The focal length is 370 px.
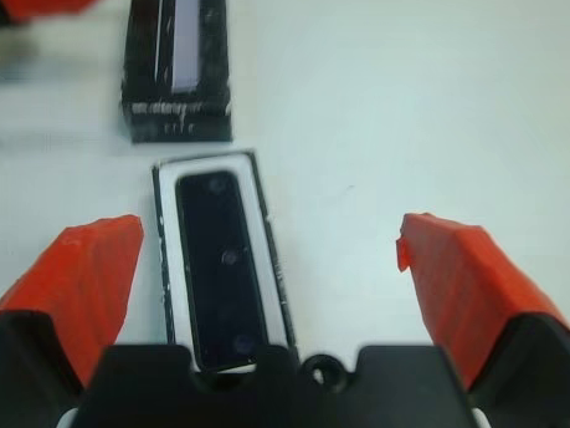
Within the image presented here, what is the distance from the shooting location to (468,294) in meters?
0.086

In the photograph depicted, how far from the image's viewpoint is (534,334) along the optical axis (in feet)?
0.232

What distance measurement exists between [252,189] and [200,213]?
0.086 feet

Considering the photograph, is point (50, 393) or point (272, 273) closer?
point (50, 393)

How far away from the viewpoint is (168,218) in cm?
16.2

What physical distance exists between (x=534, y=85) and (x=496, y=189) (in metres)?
0.097

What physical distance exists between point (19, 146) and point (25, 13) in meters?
0.068

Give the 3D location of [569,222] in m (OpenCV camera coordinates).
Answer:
(0.160, 0.005, 0.215)

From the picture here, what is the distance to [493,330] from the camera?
0.252 feet

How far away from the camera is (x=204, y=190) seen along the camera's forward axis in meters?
0.170

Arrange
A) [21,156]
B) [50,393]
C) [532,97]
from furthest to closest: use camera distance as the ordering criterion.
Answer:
[532,97]
[21,156]
[50,393]

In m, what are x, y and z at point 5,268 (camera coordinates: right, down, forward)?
(-0.128, 0.024, 0.162)

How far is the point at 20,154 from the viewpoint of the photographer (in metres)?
0.192

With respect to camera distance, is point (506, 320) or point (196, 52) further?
point (196, 52)

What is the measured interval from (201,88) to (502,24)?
0.764 feet

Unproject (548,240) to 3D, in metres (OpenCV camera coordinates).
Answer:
(0.144, 0.015, 0.208)

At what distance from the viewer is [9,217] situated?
0.572ft

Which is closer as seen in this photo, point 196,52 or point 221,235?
point 221,235

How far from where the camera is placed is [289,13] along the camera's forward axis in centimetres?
26.9

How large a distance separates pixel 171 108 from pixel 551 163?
222 millimetres

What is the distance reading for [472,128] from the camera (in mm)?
239

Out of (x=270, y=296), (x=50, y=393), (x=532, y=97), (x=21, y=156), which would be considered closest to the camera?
(x=50, y=393)

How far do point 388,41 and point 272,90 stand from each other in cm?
9.2
